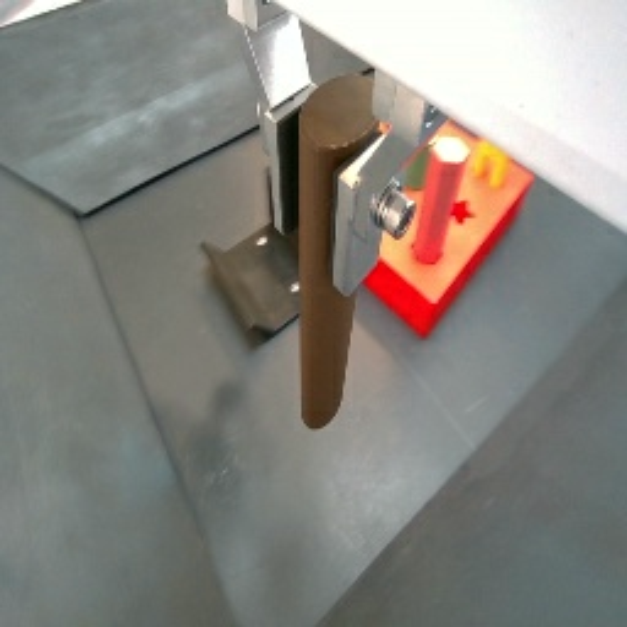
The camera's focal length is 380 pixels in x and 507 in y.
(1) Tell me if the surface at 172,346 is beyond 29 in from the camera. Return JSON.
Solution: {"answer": false}
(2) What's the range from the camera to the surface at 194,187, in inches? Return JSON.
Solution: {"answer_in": 22.6}
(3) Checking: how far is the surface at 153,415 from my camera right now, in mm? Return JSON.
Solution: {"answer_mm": 401}
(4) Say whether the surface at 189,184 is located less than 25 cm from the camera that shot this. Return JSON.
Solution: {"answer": false}
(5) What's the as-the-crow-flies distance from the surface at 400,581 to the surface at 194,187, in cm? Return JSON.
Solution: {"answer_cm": 47.5}
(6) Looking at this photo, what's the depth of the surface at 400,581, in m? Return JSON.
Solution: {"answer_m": 0.292}
